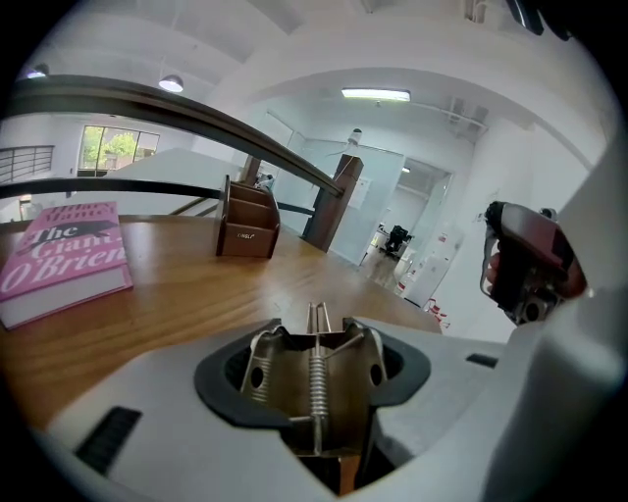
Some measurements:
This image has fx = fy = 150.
depth at the spot at pixel x=230, y=218 (feet): 0.8
viewer distance to the spot at pixel x=373, y=120 (feet): 8.5
depth to the spot at pixel x=397, y=239 (feet): 16.4
